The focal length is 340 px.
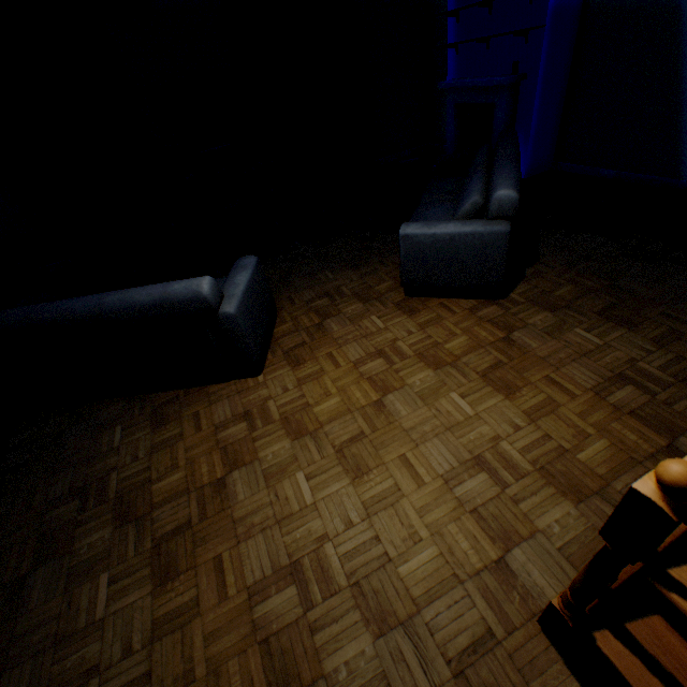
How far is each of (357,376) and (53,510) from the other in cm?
241

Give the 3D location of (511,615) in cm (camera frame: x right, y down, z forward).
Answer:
(77, 124, 157)

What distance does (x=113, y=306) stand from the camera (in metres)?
2.56

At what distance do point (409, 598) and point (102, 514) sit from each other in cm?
207

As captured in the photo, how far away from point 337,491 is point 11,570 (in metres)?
2.11

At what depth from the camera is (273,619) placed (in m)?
1.72

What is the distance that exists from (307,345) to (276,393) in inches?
24.8

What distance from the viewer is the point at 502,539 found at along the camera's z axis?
1.80 metres

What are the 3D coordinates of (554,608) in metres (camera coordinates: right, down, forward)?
(0.82, 1.03, 1.33)

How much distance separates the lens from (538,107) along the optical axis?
508 centimetres

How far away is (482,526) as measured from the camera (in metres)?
1.87

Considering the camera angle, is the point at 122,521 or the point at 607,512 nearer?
the point at 607,512

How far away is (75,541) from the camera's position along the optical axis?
223cm

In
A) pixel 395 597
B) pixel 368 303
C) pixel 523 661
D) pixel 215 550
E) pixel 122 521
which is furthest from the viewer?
pixel 368 303

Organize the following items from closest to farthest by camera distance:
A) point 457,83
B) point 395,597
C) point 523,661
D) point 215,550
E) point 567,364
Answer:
point 523,661, point 395,597, point 215,550, point 567,364, point 457,83

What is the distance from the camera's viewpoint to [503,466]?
2.09m

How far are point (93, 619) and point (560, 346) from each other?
354cm

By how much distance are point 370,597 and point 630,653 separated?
3.40 feet

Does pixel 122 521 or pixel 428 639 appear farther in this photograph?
pixel 122 521

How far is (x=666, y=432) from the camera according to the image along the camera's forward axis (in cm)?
207

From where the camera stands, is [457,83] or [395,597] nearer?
[395,597]

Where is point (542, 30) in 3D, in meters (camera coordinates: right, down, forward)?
(2.63, -4.13, 4.54)

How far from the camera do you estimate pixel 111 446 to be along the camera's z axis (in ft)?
9.20
